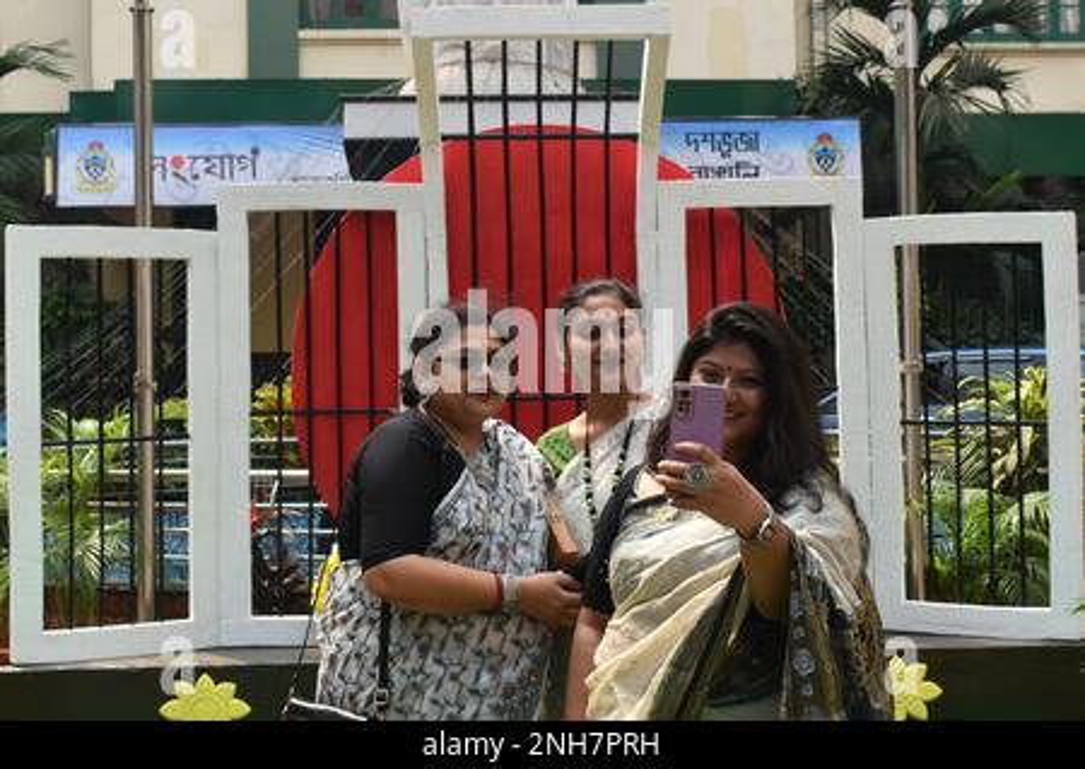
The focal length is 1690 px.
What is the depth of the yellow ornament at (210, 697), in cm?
455.9
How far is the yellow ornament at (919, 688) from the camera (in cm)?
460.5
